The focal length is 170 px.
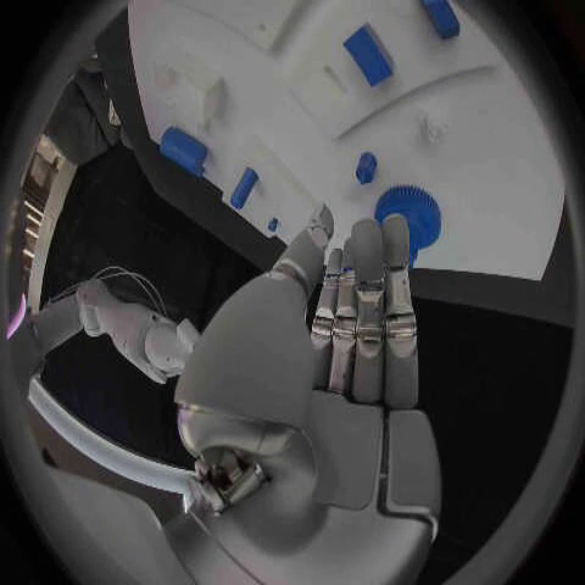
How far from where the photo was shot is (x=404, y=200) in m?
0.107

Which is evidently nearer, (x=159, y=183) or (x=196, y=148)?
(x=196, y=148)

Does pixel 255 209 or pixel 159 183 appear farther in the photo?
pixel 159 183

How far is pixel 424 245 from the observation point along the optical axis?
0.407 feet

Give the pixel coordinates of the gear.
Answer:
(407,217)

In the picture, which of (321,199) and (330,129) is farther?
(321,199)

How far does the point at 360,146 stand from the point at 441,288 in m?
0.210

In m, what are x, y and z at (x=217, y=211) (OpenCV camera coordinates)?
(-0.200, -0.168, 0.384)

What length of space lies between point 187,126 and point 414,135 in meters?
0.235

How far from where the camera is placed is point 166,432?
38.44 inches

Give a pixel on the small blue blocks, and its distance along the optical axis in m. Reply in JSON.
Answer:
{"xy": [183, 151], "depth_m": 0.150}

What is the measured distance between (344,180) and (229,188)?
0.177 meters

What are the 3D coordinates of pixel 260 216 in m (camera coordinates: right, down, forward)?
(-0.054, -0.096, 0.248)

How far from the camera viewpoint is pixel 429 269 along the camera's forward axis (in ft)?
0.601

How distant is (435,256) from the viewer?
0.461ft

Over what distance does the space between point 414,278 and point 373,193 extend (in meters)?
0.161

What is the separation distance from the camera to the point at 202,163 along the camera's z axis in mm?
187

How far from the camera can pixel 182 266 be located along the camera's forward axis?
0.910m

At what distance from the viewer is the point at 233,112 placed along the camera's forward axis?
0.114m
